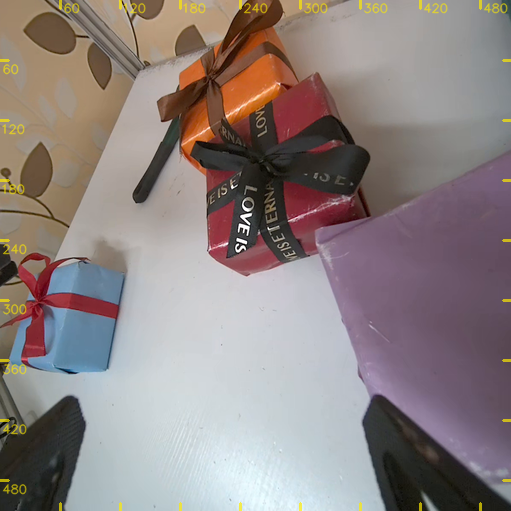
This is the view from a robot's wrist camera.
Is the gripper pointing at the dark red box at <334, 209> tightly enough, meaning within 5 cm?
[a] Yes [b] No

b

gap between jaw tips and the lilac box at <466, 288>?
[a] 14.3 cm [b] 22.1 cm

a

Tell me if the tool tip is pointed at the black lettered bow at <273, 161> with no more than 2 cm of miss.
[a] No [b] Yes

a

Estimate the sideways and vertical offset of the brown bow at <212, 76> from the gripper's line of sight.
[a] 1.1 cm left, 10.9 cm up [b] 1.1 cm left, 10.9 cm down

a

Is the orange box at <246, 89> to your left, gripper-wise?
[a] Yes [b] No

b

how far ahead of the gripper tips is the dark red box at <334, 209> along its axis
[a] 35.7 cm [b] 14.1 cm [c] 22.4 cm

b

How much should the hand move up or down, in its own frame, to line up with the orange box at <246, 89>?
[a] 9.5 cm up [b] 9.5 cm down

a

